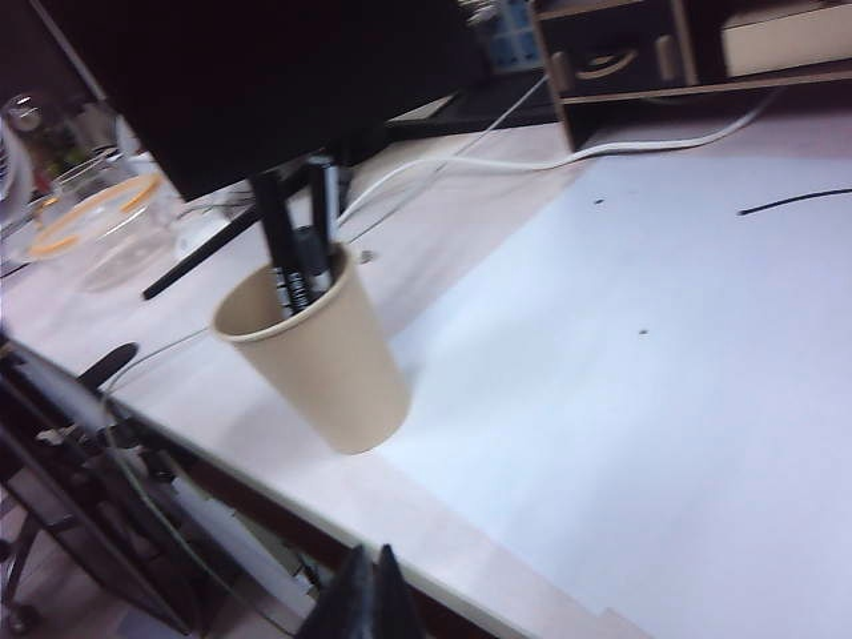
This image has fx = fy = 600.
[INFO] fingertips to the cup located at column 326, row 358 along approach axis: 6.5 in
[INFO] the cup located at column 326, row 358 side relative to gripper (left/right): left
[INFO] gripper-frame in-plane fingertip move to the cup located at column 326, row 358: left by 1.7 in, then down by 3.1 in
